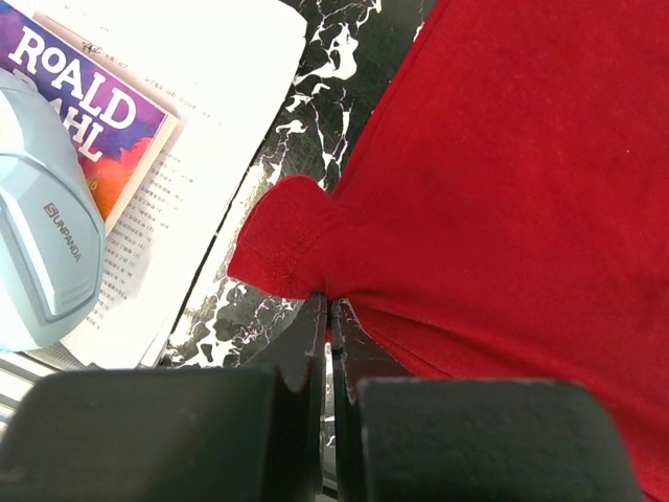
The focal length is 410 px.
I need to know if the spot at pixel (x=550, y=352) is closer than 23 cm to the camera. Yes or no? No
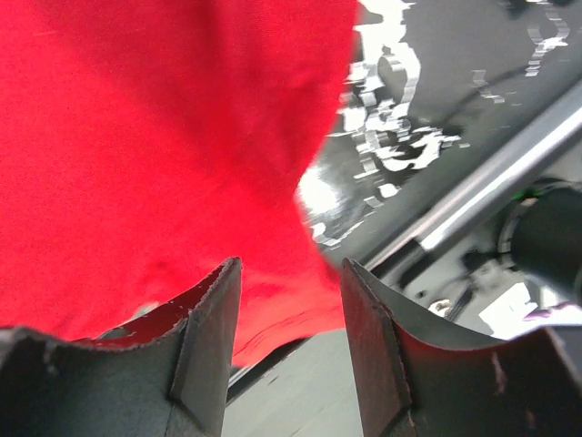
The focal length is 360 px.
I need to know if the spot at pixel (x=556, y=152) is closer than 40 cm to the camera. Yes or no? Yes
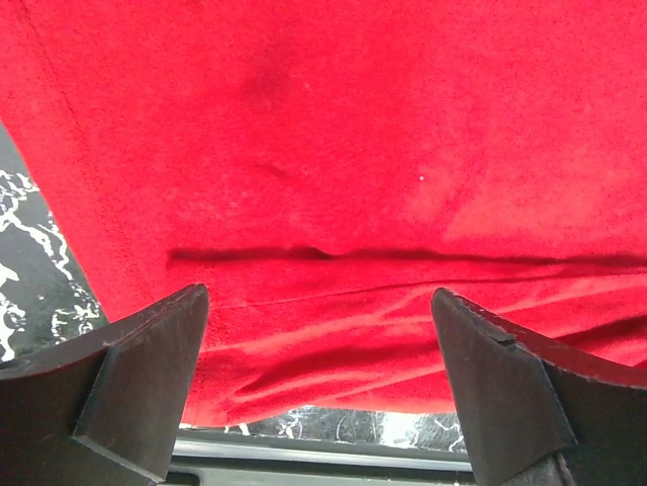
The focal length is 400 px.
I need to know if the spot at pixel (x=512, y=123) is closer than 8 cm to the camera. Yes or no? No
